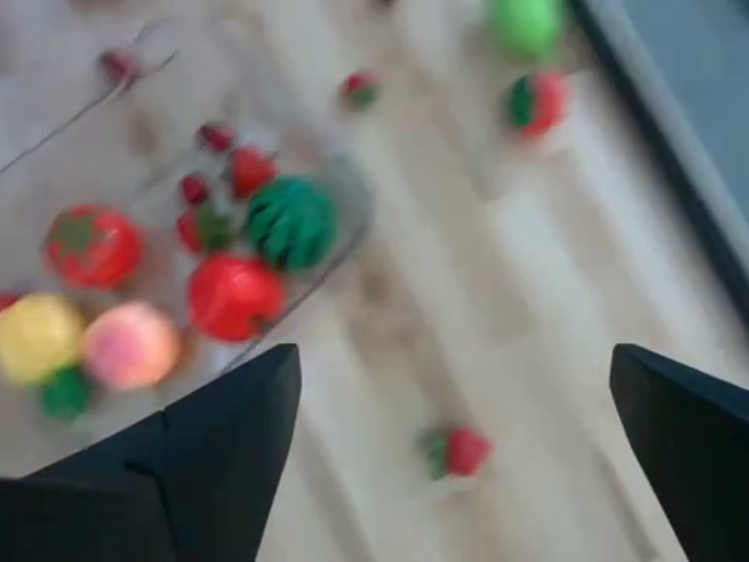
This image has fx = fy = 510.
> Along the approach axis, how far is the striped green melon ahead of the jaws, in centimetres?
Approx. 20.5 cm.
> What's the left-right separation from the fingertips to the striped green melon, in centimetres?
9.1 cm to the left.
